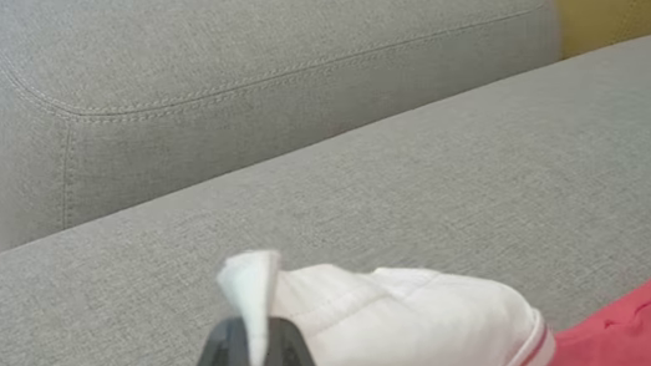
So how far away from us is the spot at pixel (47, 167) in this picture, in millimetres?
Depth: 413 millimetres.

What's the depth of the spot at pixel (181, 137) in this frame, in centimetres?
The depth is 43.2 centimetres.

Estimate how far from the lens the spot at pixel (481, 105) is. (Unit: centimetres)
About 42.9 centimetres.

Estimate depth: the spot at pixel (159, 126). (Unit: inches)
It's 16.7 inches away.

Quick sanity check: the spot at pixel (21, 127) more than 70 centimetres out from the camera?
no

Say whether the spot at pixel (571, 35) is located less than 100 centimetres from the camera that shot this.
yes

